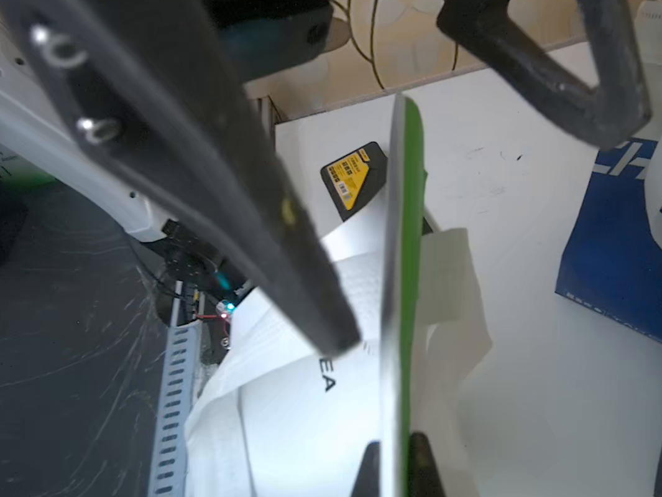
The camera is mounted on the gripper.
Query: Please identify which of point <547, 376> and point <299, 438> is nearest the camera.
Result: point <299, 438>
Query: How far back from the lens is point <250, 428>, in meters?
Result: 0.154
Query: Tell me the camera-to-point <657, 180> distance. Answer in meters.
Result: 0.285
